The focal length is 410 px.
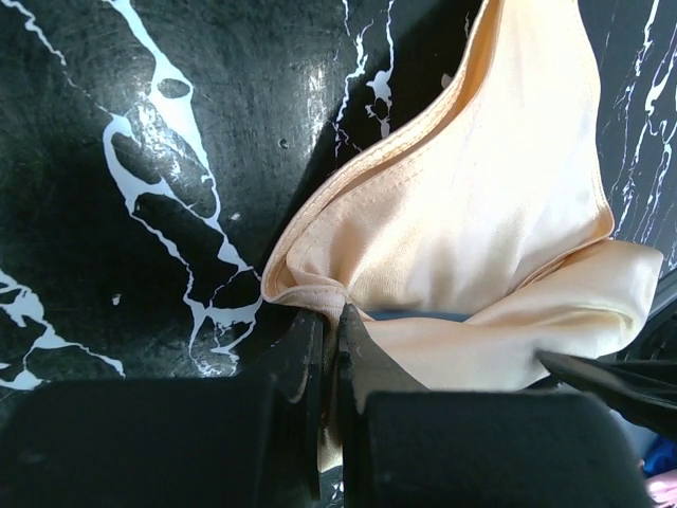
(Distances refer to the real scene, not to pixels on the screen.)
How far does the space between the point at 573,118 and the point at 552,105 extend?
2.1cm

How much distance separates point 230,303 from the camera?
0.432 feet

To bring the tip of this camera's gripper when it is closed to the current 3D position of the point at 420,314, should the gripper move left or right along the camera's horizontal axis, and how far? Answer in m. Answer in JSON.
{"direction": "right", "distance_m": 0.038}

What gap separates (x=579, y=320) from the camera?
0.21 metres

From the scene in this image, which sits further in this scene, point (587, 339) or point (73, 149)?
point (587, 339)

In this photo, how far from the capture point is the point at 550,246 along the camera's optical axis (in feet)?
0.75

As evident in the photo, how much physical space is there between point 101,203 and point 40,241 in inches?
0.62

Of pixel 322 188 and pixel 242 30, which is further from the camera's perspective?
pixel 322 188

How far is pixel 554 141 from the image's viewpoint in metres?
0.20

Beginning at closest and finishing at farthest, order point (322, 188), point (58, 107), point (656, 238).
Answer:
point (58, 107) < point (322, 188) < point (656, 238)

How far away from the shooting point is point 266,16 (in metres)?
0.11

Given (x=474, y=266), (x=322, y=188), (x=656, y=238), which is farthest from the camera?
(x=656, y=238)

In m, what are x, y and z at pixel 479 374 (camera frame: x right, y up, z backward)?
(0.060, -0.050, -0.178)

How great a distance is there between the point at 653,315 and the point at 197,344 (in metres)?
0.49

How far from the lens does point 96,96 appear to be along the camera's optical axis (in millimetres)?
92

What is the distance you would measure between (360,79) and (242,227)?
0.194ft

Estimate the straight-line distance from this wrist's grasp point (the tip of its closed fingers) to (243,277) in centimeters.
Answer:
3.6

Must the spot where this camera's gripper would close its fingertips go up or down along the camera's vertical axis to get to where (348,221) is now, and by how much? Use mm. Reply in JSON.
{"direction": "up", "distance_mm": 32}

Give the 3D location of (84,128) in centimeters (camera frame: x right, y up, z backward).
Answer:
(-5.8, 2.9, -9.3)

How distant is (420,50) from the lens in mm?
139

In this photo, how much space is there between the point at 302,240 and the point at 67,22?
81mm

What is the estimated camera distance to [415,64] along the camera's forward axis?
0.14 metres

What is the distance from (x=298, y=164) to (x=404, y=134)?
0.135 ft

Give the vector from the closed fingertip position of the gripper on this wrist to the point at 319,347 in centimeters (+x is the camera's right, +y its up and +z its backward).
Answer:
(-0.3, -0.4, 4.1)

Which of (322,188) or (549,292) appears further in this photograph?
(549,292)

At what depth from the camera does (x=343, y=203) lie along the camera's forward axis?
14.2cm

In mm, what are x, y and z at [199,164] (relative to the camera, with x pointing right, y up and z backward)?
(-38, 25, -111)
